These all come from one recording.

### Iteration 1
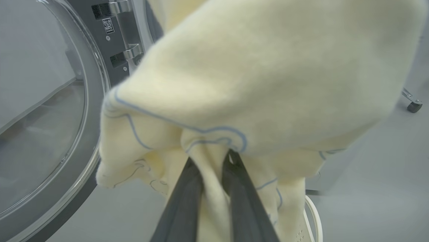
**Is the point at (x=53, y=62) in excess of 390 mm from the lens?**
No

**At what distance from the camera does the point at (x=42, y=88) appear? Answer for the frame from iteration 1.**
About 223 mm

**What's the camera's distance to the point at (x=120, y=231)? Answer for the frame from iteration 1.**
About 498 mm


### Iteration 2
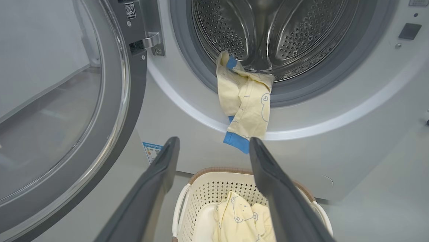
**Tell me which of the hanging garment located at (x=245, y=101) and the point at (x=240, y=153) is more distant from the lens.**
The point at (x=240, y=153)

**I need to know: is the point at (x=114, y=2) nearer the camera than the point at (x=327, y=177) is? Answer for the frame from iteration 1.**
Yes


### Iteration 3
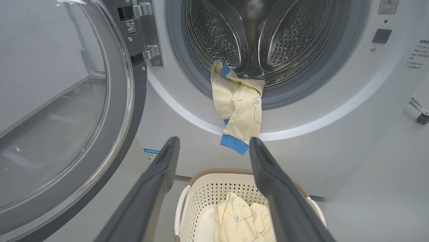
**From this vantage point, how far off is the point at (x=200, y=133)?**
About 452 mm

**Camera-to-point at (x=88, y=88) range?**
About 266 mm

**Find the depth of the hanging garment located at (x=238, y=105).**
About 384 mm

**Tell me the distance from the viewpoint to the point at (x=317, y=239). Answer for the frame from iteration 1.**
About 346 mm

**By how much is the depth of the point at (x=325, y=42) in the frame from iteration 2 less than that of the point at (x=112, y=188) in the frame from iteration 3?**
252 mm


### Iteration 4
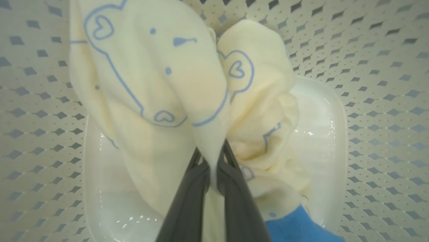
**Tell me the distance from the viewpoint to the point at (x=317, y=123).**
About 172 mm

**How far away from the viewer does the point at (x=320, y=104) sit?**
About 170 mm

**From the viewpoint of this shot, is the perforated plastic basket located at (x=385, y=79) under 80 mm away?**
No

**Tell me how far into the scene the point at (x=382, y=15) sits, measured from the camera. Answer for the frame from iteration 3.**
About 261 mm

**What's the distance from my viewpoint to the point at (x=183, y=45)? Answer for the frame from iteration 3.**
About 340 mm

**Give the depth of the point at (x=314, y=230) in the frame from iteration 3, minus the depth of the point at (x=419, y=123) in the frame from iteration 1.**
-717 mm

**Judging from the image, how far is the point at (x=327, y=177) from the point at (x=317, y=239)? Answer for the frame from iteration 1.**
About 223 mm

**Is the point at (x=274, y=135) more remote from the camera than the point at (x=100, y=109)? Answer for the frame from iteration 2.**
Yes

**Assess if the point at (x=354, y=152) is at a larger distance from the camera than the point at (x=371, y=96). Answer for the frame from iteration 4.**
Yes

